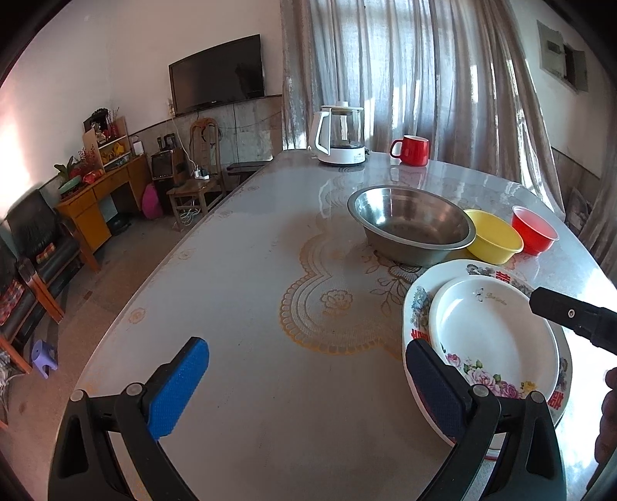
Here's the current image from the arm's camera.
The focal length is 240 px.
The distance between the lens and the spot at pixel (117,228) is 205.6 cm.
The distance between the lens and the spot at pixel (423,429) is 13.2 cm.
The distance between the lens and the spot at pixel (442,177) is 54.6 cm.
